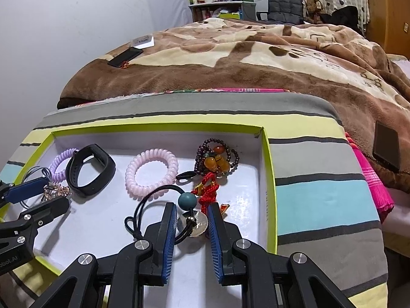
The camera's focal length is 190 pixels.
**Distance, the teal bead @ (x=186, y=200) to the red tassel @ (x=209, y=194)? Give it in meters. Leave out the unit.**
0.019

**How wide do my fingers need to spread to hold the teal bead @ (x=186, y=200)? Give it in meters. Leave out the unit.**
0.013

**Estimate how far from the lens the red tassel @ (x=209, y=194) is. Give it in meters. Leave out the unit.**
0.132

